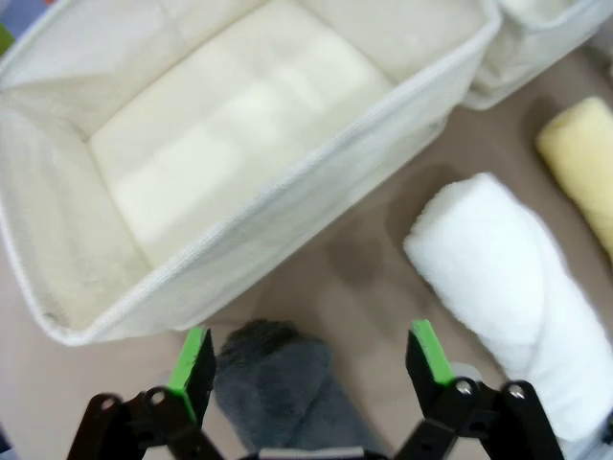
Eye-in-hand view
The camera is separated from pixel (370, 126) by 13.4 cm.
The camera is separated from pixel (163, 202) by 27.0 cm.
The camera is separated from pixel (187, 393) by 10.1 cm.
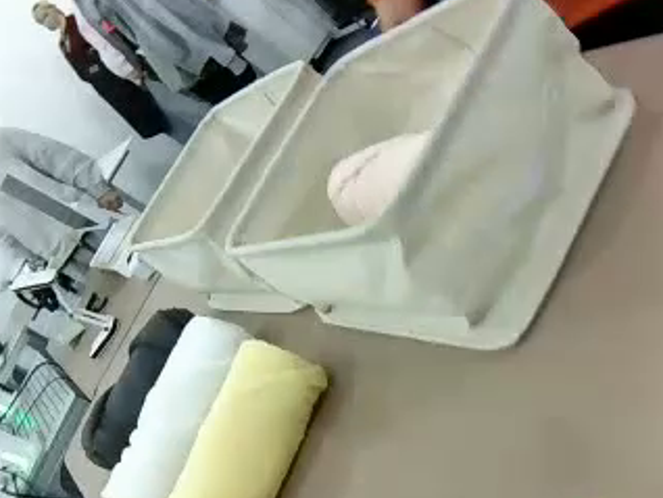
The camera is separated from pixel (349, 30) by 398.2 cm.
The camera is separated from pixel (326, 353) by 65.6 cm.
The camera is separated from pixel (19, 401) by 270.2 cm.
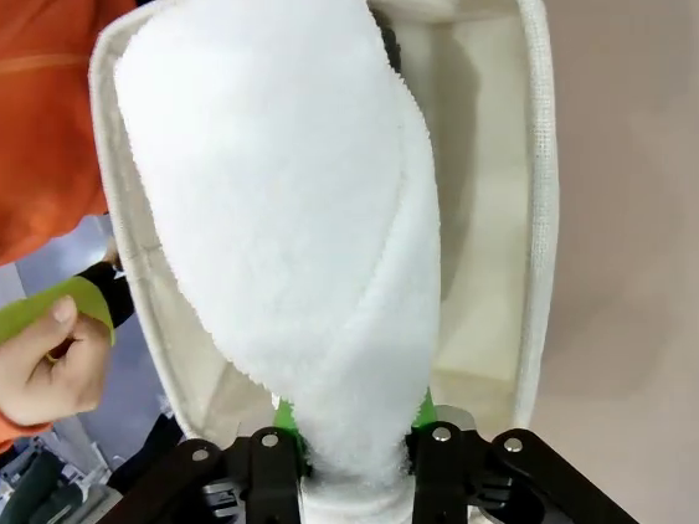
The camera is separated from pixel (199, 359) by 29.2 cm.
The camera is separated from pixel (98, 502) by 130.2 cm.
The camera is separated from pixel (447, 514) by 8.8 cm.
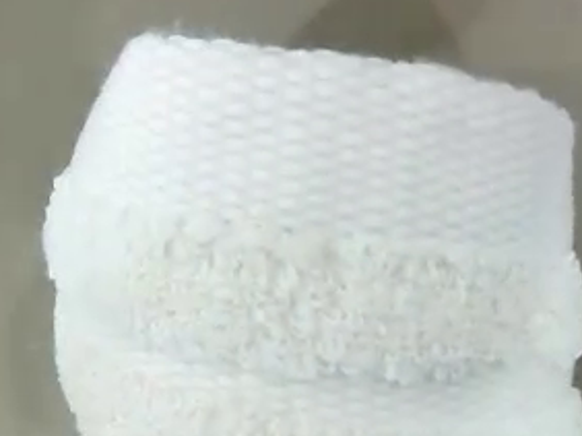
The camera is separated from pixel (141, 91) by 8.5 cm.
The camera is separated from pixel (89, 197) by 8.7 cm.
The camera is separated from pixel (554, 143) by 8.7 cm.
